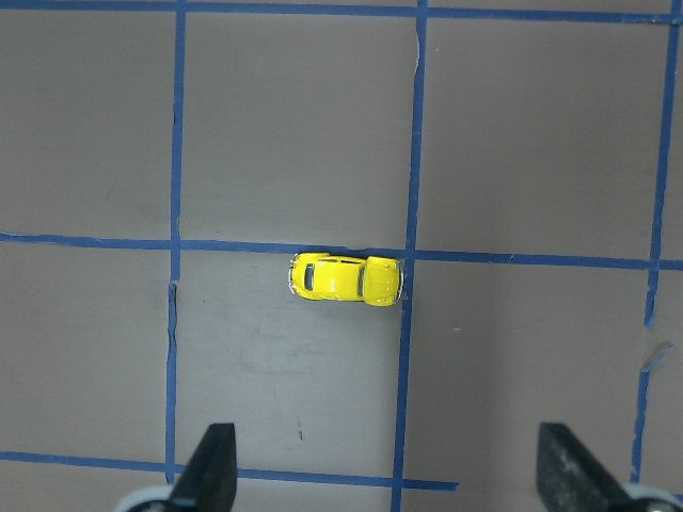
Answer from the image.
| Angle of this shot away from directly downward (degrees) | 4° |
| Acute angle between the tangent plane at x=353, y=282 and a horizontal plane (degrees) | 13° |
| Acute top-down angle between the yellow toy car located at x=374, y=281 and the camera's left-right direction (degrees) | 4° |
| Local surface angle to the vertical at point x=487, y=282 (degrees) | 90° |
